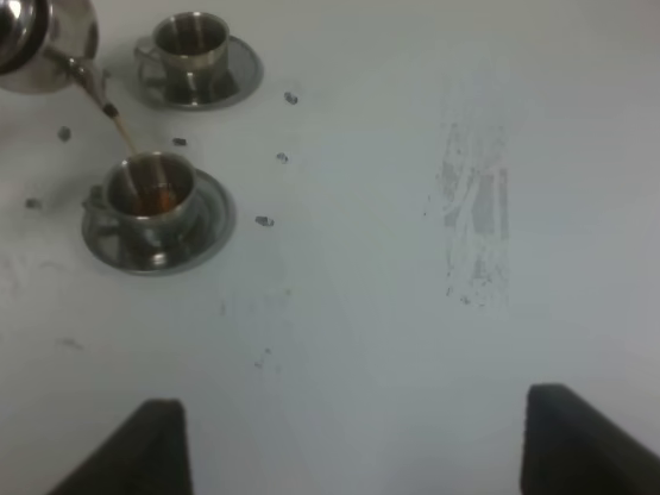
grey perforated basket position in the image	not in this picture
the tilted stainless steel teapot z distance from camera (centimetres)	35
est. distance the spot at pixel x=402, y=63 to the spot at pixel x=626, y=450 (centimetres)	53
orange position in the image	not in view
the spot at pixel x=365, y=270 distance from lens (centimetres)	45
